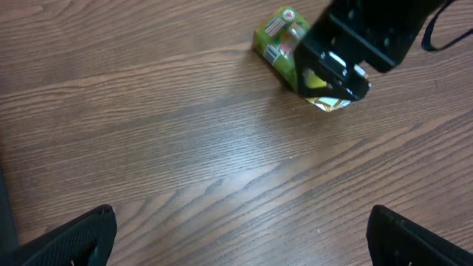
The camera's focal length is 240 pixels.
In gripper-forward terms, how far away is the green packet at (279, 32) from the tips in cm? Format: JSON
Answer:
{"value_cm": 22.8}
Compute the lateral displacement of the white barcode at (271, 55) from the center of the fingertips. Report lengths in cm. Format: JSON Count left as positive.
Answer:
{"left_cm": -4.1}
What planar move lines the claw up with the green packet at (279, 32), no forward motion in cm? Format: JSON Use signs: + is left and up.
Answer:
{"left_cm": -4.9, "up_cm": 5.5}
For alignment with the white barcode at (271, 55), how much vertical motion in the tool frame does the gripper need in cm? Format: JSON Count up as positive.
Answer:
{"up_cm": 3.1}
